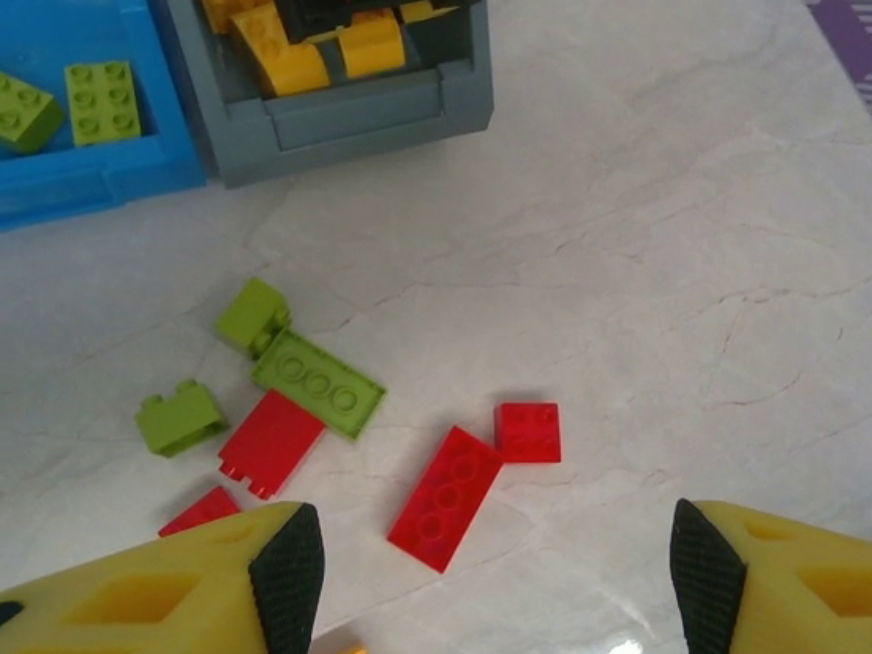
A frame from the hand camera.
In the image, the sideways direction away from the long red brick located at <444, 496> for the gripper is right.
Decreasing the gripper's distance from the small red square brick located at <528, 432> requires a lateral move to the right.
